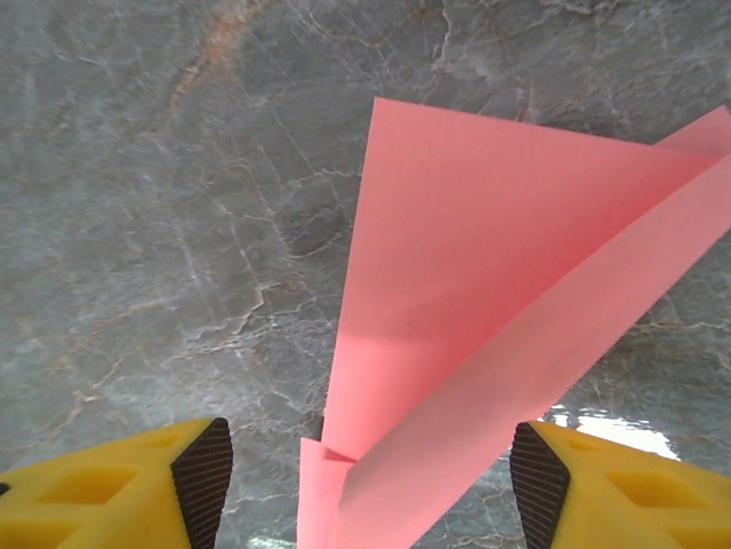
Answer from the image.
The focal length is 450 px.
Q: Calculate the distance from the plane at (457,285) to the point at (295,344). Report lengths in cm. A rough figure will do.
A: Approx. 5 centimeters
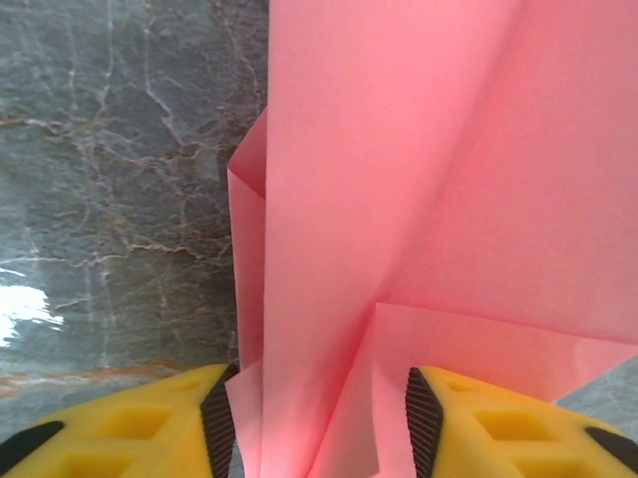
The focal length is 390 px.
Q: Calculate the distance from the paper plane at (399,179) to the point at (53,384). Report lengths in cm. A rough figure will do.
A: Approx. 9 centimeters
